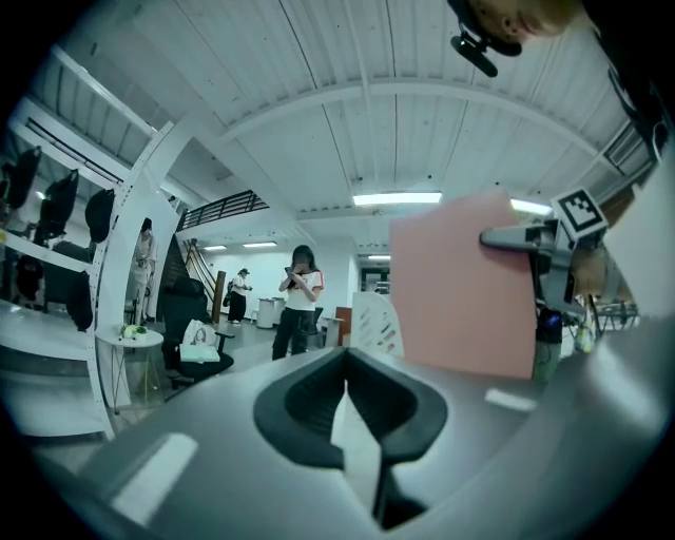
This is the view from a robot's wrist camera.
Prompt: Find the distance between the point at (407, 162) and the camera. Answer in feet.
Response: 5.9

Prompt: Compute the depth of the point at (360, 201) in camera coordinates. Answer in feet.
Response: 6.8

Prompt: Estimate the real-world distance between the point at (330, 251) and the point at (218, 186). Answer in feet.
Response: 13.7

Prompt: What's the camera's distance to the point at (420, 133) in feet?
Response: 4.5

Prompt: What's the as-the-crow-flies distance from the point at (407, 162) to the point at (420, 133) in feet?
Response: 1.5

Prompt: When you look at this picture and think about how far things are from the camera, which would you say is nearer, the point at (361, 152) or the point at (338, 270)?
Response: point at (361, 152)

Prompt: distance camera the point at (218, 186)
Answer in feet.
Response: 12.9

